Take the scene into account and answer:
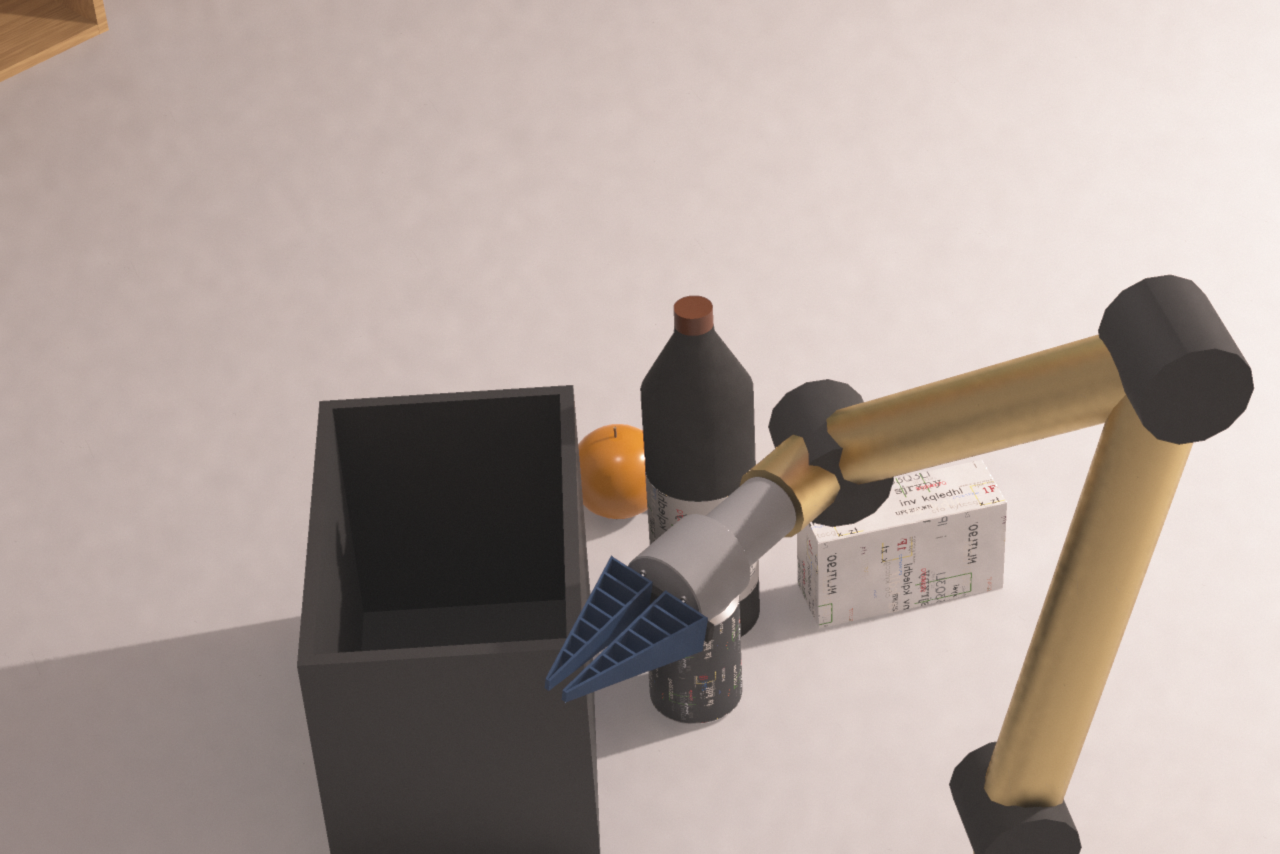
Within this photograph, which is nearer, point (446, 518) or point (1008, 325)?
point (446, 518)

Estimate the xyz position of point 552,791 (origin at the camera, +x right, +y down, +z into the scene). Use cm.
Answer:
(-6.4, 26.7, 197.4)

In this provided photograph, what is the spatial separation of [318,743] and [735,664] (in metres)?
0.354

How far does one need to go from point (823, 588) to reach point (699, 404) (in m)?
0.223

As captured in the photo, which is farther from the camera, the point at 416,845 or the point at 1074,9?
the point at 1074,9

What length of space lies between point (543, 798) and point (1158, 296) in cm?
62.7

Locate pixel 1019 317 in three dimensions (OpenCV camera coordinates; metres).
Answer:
(0.355, -0.102, 2.524)

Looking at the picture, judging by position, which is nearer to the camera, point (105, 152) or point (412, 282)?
point (412, 282)

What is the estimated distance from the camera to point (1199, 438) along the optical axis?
1.627 meters

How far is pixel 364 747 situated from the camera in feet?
6.356

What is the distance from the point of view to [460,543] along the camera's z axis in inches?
86.72

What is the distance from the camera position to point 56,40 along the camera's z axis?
2.987 meters

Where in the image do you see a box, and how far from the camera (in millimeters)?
(908, 548), 2178 millimeters

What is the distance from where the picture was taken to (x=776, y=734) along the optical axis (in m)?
2.116

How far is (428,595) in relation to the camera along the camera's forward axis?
7.339ft

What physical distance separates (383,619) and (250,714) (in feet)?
0.471

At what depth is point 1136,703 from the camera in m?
2.123

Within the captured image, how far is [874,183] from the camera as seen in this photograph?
2.710 m
